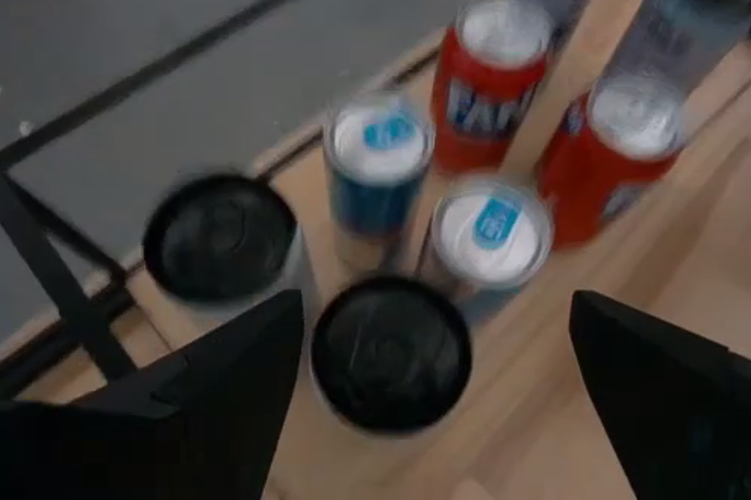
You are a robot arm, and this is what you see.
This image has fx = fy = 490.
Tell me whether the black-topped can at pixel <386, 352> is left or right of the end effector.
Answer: The answer is left.
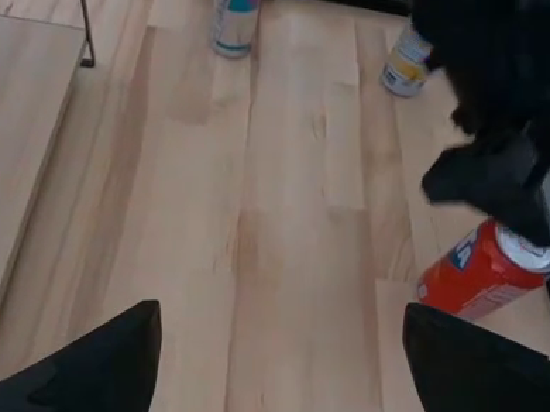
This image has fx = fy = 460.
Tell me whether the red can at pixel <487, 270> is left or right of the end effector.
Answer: The answer is right.
